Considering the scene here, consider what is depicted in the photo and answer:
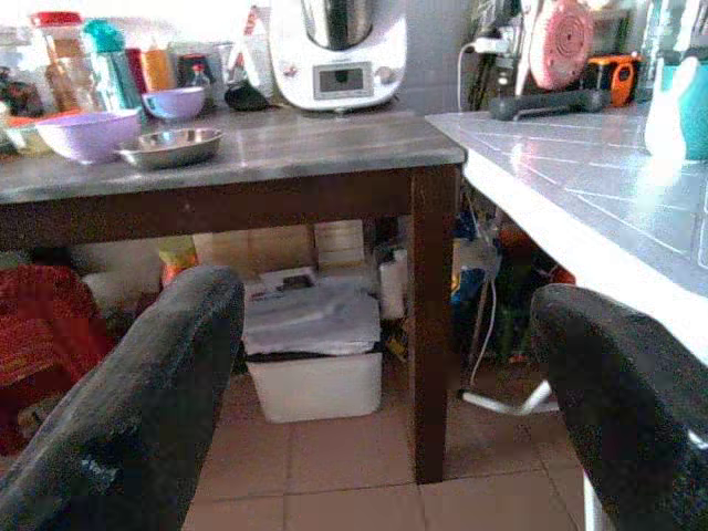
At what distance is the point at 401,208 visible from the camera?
2.120ft

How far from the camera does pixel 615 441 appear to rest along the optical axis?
0.072 meters

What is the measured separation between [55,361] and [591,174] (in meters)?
0.946

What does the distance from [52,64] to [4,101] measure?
0.133 meters

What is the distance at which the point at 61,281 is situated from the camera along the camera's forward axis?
2.969 feet

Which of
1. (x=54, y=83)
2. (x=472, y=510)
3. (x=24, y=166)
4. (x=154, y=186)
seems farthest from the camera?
(x=54, y=83)

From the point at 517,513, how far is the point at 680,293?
31.82 inches

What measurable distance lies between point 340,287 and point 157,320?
1.093 meters

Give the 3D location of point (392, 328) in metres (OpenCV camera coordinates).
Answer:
(0.088, 0.165, 1.180)

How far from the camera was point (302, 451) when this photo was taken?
1.047 meters

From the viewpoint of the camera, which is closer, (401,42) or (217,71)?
(401,42)

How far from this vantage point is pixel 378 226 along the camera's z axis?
1248 mm

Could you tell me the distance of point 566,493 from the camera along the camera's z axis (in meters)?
0.911

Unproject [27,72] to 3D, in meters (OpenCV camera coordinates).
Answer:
(-0.778, -0.452, 1.053)

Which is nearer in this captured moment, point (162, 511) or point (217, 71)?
point (162, 511)

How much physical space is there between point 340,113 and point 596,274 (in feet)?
2.392

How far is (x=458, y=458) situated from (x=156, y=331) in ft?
3.450

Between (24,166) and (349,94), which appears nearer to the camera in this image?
(24,166)

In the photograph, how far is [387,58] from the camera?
0.924 meters

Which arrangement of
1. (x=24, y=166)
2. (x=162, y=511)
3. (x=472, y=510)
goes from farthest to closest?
(x=472, y=510), (x=24, y=166), (x=162, y=511)

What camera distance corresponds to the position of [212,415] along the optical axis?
83 mm

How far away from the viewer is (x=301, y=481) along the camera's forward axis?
3.219ft

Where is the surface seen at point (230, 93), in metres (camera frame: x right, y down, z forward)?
(-0.307, -0.411, 1.077)
